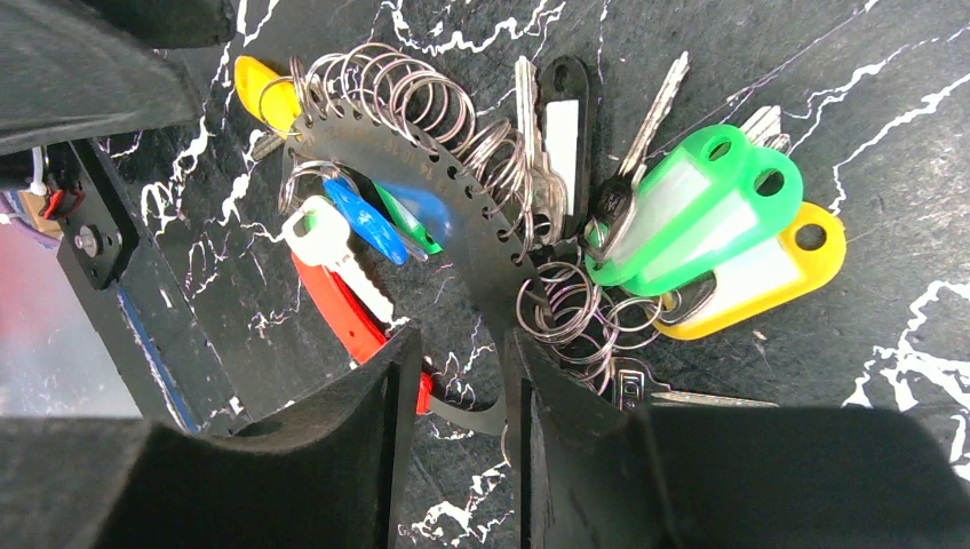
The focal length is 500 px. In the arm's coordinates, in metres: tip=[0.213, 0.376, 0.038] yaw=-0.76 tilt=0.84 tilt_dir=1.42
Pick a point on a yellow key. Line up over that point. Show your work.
Yellow key: pixel (782, 269)
Going straight down, the gripper lands at: (484, 325)
Error right in the picture ≈ 0.082 m
Error up in the picture ≈ 0.027 m
Picture right, in the arm's axes = (cos(yaw), sin(yaw)) = (cos(-0.76), sin(-0.76)) = (0.725, -0.689)
Picture up, in the arm's axes = (-sin(yaw), cos(yaw)) = (0.689, 0.725)
Move = error right · picture right + error up · picture up = 0.082 · (0.725, -0.689) + 0.027 · (0.689, 0.725) = (0.078, -0.037) m
New position = tip + move = (0.213, 0.376) + (0.078, -0.037) = (0.291, 0.339) m
Length of the move = √(0.078² + (-0.037)²) = 0.086 m
Lined up before moving (within 0.02 m)? 0.086 ≥ 0.02, so no
